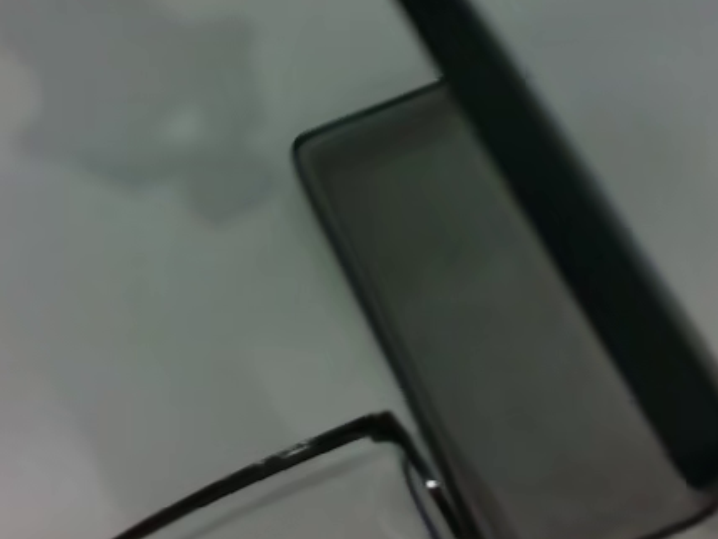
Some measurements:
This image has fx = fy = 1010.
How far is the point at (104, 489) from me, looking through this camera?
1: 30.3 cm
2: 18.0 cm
1
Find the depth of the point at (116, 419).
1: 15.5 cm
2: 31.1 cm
2
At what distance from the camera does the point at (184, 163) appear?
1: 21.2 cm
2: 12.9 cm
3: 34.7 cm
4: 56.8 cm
3
